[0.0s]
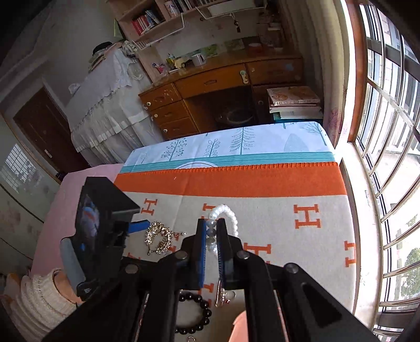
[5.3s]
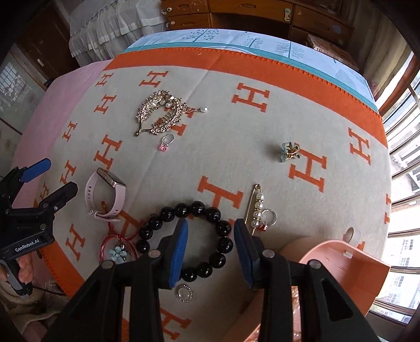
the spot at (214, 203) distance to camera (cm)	15.7
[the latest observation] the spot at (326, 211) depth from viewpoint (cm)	13.8
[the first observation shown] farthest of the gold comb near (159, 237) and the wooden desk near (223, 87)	wooden desk
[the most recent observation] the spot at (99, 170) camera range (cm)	16.1
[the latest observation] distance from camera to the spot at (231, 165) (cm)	16.5
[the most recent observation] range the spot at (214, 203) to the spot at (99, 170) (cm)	14.3
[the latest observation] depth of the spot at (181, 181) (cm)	16.7
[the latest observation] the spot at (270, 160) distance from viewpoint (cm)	16.2
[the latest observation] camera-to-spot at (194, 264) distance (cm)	14.2
